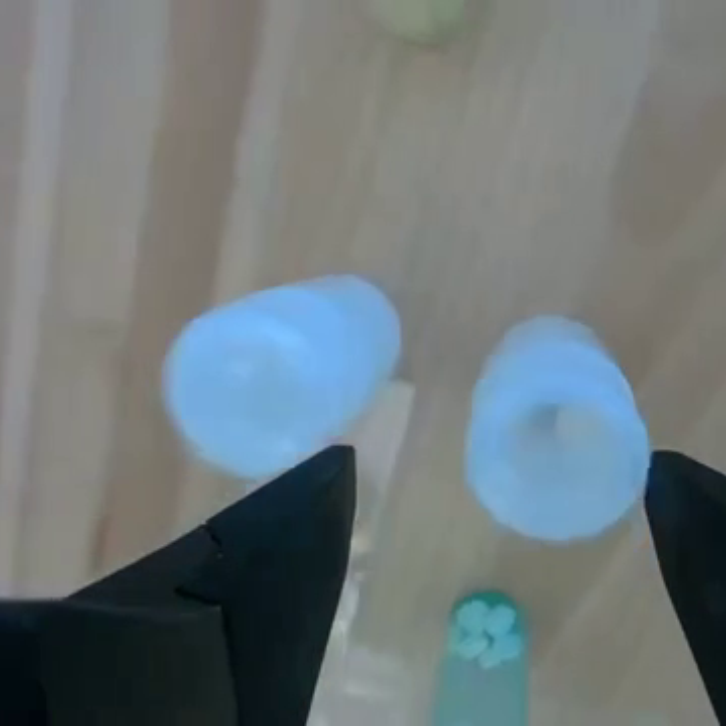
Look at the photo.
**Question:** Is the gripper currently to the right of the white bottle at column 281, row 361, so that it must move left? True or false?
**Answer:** True

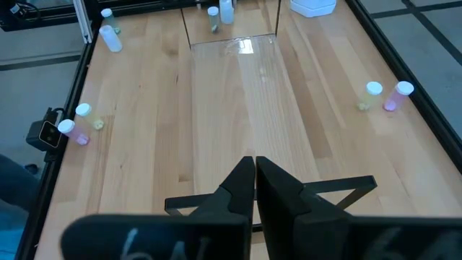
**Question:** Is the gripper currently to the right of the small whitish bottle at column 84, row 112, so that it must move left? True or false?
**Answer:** True

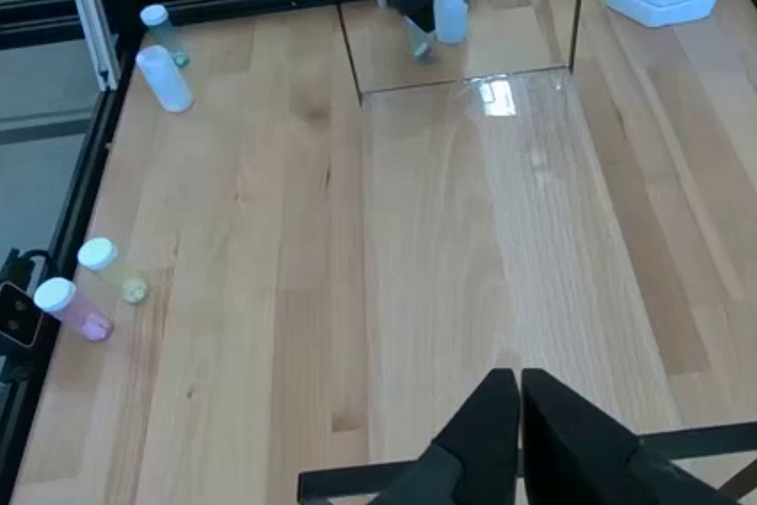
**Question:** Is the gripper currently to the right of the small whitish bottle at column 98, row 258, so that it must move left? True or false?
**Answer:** True

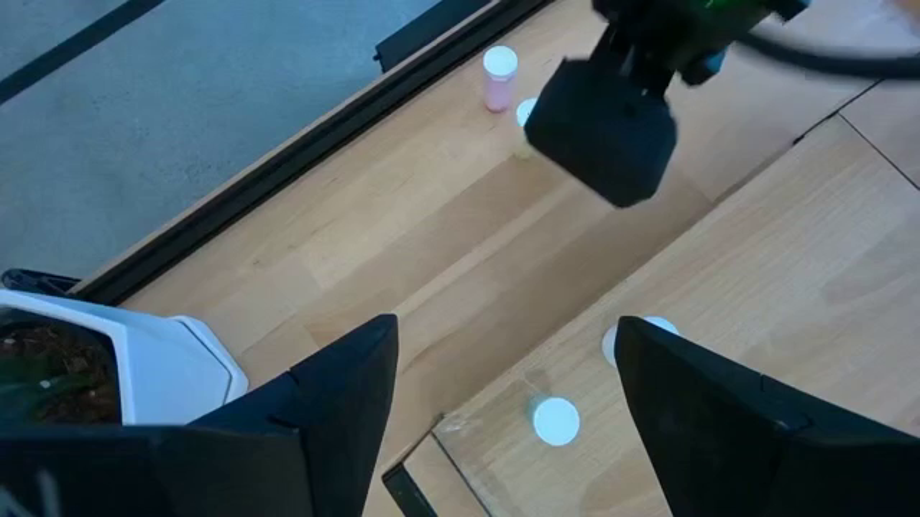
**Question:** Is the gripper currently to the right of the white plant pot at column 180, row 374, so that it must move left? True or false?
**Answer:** True

